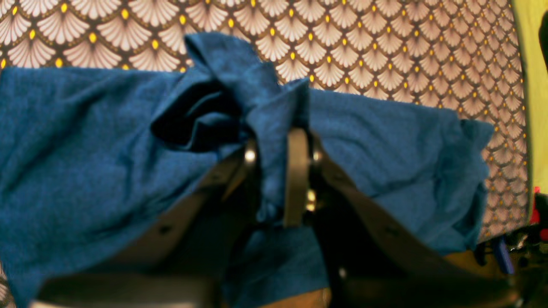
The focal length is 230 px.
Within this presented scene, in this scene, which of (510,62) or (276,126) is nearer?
(276,126)

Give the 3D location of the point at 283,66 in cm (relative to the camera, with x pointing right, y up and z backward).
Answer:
(0.5, 7.7, -20.0)

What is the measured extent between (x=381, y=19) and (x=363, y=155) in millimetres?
144

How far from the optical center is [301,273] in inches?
7.56

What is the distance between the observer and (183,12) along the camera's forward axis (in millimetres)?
171

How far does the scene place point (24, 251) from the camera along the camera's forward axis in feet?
0.448

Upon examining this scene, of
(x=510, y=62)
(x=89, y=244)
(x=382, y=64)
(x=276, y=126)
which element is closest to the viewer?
(x=276, y=126)

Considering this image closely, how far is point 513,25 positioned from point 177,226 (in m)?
0.489

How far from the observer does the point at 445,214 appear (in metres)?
0.217

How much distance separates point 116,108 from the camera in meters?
0.151

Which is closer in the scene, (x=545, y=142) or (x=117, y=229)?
(x=117, y=229)

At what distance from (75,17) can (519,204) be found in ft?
1.763

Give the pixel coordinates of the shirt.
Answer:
(85,149)

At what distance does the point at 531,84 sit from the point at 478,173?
23.8 centimetres

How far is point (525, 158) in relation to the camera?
13.18 inches

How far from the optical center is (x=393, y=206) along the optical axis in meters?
0.209

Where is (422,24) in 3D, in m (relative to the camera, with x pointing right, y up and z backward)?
(0.161, 0.147, -0.257)

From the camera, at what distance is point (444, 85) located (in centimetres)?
26.8
